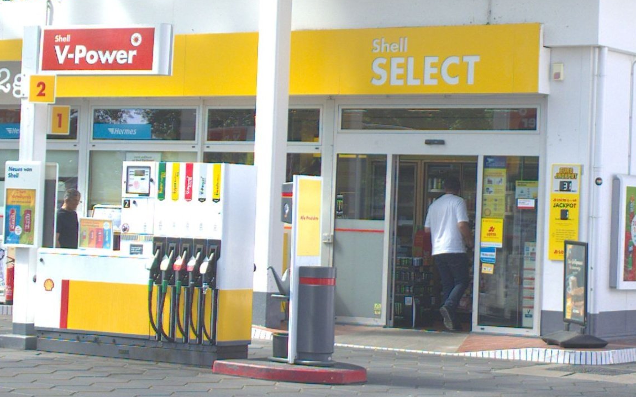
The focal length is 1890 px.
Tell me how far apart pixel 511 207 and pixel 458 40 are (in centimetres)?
208

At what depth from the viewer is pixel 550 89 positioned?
2179cm

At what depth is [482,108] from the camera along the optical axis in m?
22.6

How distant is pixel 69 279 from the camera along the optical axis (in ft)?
62.6

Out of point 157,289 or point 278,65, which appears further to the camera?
point 278,65

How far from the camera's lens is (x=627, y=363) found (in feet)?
67.4

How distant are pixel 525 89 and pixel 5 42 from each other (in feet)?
27.2

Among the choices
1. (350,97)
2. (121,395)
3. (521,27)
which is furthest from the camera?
(350,97)

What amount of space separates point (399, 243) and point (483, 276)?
8.32 feet

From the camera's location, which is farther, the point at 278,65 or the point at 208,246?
the point at 278,65

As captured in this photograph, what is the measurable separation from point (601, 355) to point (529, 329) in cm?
181

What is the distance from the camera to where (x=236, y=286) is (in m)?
17.9

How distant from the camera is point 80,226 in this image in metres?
23.2

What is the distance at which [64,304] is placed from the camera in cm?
1911

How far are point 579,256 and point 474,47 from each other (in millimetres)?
2752

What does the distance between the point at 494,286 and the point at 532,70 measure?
261cm

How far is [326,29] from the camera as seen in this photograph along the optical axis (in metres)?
23.6

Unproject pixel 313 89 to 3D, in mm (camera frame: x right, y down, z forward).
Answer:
(-61, -1357, 23563)

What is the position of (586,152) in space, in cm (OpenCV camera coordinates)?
(310, -53, 2185)

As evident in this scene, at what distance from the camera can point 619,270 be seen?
22078 mm

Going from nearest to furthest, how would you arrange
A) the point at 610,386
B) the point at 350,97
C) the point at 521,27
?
the point at 610,386 < the point at 521,27 < the point at 350,97

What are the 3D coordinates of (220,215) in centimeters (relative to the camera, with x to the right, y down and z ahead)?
(-94, 16, 1809)
